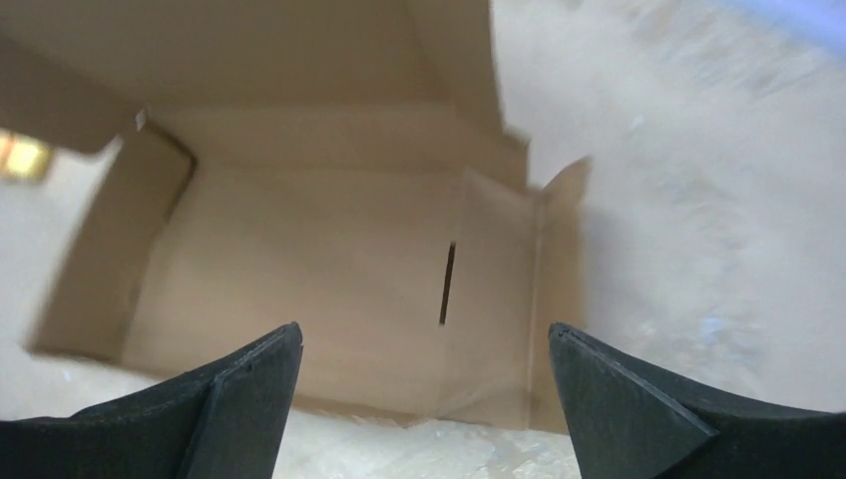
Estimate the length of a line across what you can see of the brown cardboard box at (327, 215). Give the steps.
Actual size ≈ 36.2 cm
Edge pixels: (87, 215), (577, 215)
Size in the image = 577 - 87 = 490 px
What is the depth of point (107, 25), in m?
0.238
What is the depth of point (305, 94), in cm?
28.1
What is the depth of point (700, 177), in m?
0.353
